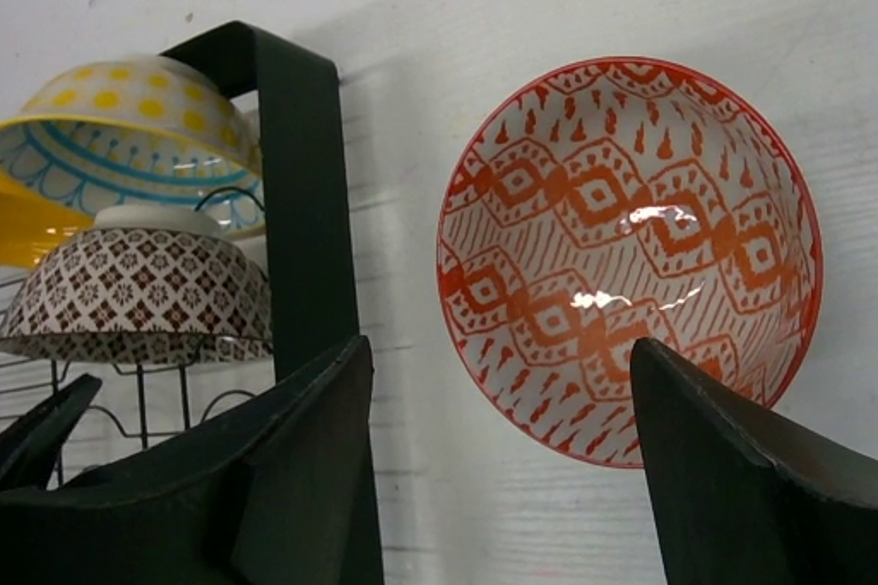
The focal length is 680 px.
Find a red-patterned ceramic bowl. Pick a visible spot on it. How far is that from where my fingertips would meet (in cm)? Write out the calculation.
Where the fingertips would meet: at (500, 353), depth ≈ 14.9 cm
Red-patterned ceramic bowl: at (623, 206), depth ≈ 23.1 cm
Forward = object depth - fingertip depth = 23.1 - 14.9 = 8.2 cm
Right of the fingertips ≈ 4.1 cm
Down from the fingertips ≈ -4.1 cm
Distance = √(forward² + right² + down²) = √(8.2² + 4.1² + (-4.1)²) = 10.0 cm
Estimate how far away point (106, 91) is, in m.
0.264
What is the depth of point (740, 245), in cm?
20.9
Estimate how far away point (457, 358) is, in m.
0.303
